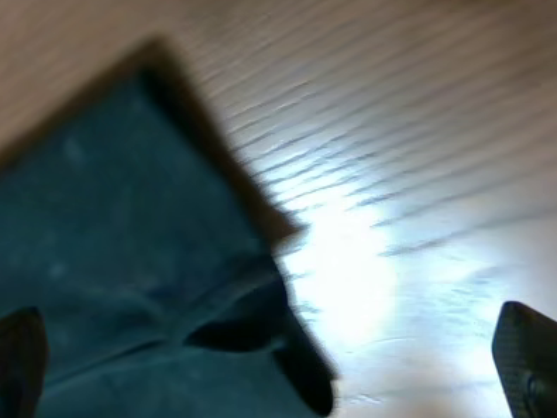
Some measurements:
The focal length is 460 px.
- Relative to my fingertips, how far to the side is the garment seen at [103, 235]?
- left 70 millimetres
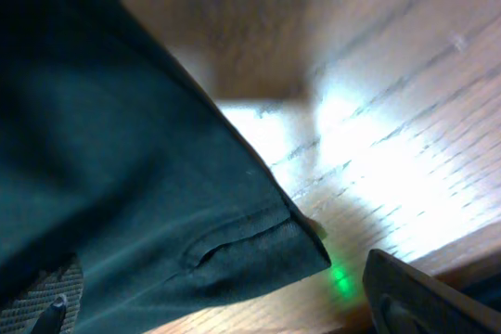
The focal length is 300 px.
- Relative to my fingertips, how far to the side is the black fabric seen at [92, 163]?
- left 44 millimetres
